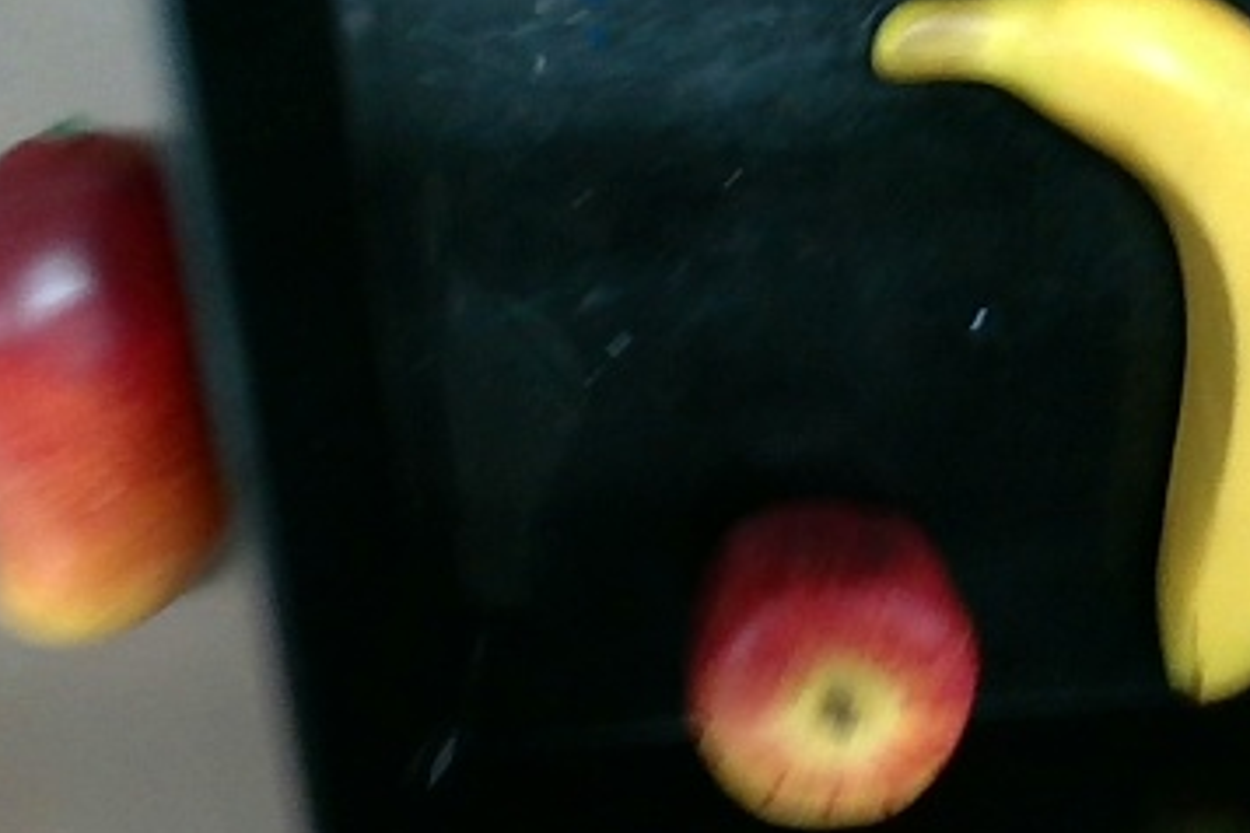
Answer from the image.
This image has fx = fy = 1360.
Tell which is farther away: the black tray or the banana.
black tray
